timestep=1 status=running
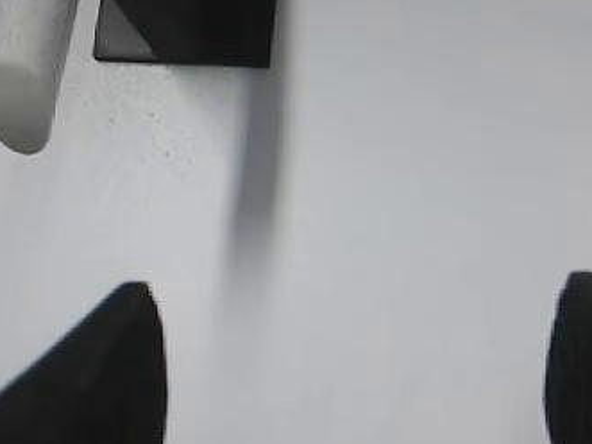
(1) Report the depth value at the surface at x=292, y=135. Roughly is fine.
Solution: 373 mm.
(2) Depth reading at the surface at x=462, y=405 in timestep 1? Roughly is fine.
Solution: 342 mm.
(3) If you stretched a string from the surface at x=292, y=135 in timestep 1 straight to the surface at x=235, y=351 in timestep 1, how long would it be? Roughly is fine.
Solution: 92 mm.
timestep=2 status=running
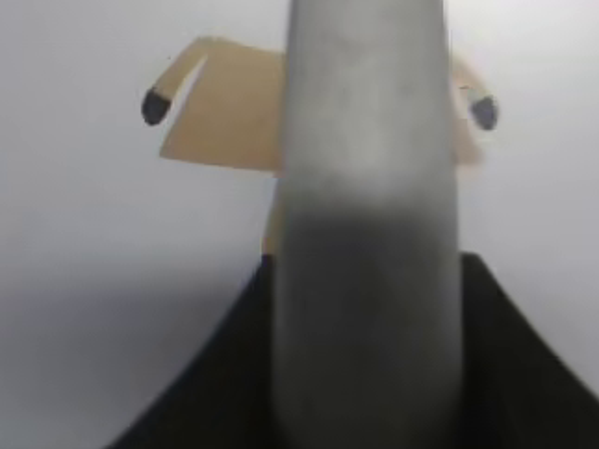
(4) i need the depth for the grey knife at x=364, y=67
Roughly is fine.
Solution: 95 mm.
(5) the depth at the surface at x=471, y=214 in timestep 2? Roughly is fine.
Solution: 166 mm.
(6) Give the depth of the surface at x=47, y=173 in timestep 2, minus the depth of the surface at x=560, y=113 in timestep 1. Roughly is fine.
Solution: -180 mm.
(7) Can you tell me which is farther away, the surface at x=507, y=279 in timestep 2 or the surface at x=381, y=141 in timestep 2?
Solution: The surface at x=507, y=279 in timestep 2.
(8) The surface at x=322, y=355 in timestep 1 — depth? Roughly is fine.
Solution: 353 mm.
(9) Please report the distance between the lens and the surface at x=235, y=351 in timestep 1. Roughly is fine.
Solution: 358 mm.
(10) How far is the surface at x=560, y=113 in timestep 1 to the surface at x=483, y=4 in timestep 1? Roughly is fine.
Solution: 59 mm.
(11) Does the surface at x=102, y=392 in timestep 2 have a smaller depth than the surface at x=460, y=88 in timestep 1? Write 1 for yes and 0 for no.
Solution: 1
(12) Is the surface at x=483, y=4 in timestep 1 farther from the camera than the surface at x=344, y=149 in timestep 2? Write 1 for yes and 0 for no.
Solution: 1
